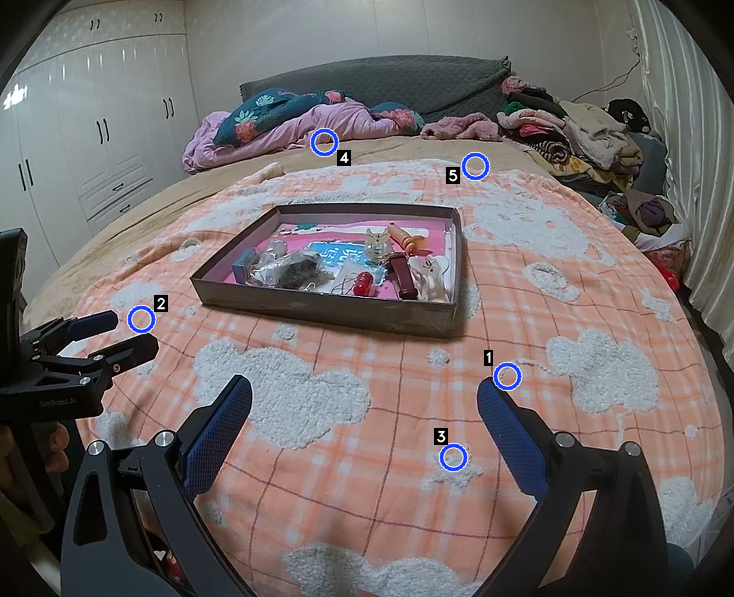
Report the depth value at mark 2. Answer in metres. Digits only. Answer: 0.298
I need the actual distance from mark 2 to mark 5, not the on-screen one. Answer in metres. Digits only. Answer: 0.917
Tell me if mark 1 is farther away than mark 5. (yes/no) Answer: no
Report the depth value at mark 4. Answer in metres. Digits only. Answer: 1.372
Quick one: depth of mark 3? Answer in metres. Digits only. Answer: 0.162
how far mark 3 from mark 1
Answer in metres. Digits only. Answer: 0.081
